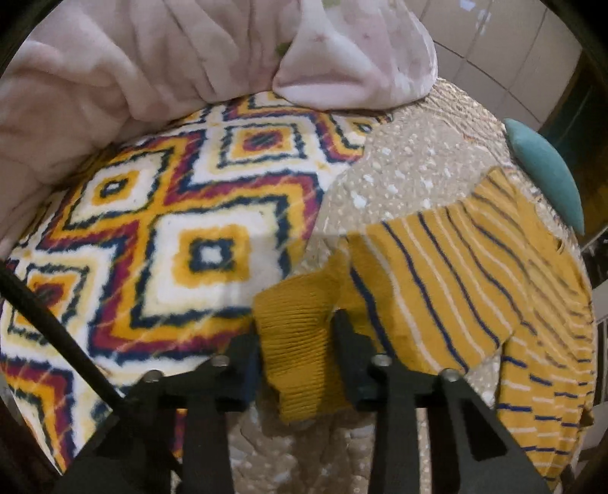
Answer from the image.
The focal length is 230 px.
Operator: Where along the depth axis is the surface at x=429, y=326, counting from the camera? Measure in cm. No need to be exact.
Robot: 13
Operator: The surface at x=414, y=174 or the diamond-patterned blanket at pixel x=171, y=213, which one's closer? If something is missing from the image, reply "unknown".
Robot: diamond-patterned blanket at pixel x=171, y=213
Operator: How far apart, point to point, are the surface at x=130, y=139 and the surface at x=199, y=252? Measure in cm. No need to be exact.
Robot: 18
